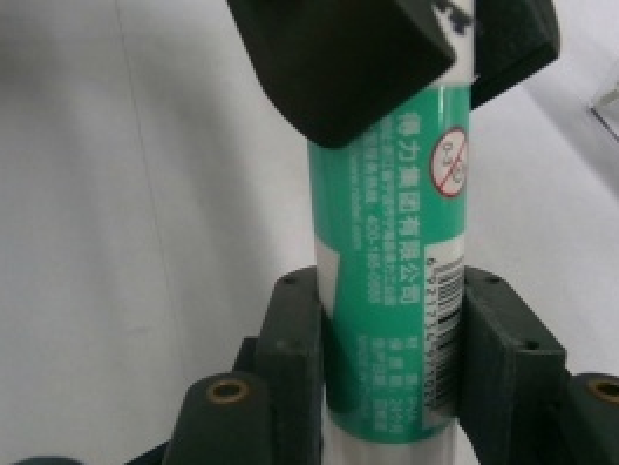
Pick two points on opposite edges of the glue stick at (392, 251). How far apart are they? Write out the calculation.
Physical span ≈ 2.4 cm
Endpoints: (317, 248), (462, 255)
Span in the image = √((462 − 317)² + (255 − 248)²) = 145 px
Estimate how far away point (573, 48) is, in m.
0.27
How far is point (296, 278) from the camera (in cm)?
10.4
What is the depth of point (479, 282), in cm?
9.4
